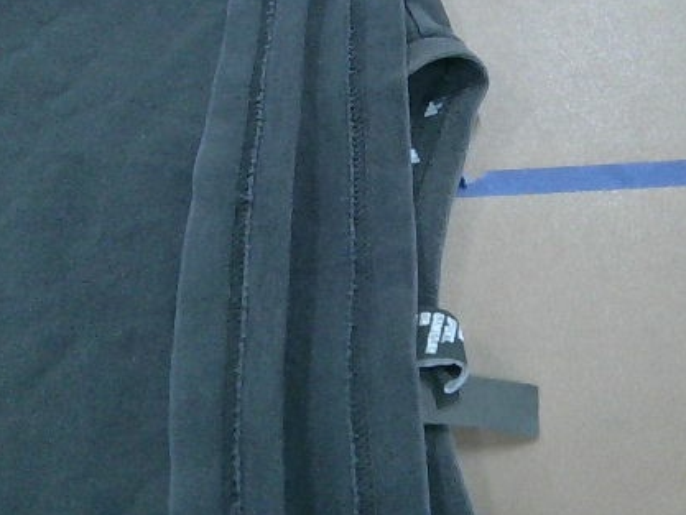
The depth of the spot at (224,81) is 28 cm.
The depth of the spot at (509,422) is 23 cm.
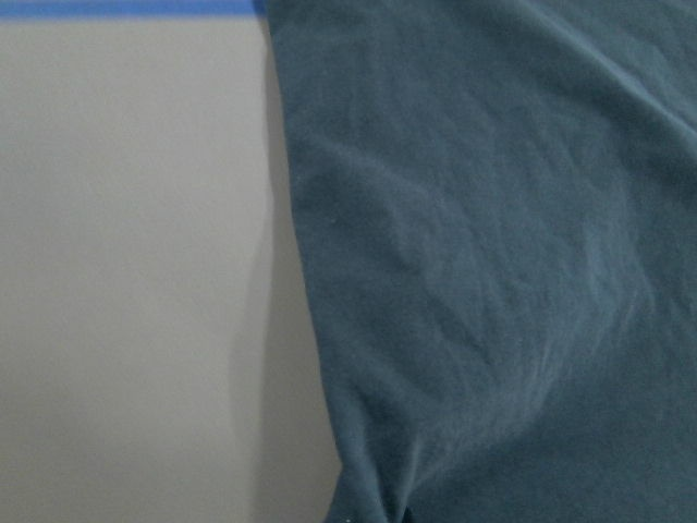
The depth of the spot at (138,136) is 19 cm.
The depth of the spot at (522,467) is 19 cm.
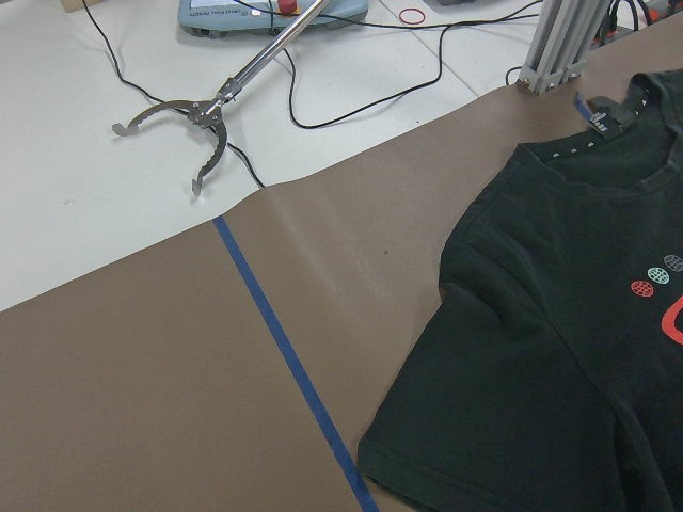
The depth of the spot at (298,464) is 36 cm.
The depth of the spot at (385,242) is 46 cm.
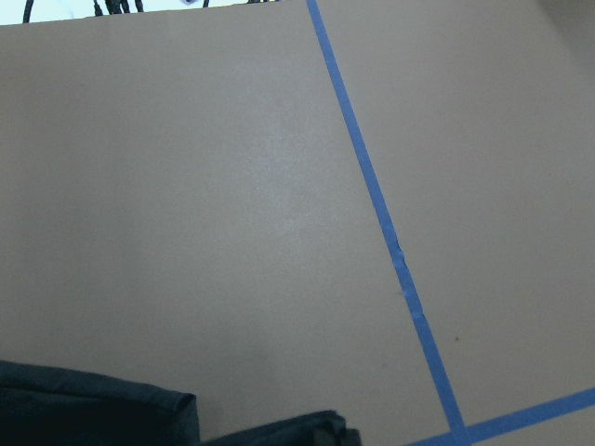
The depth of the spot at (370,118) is 37 cm.
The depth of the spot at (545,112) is 39 cm.
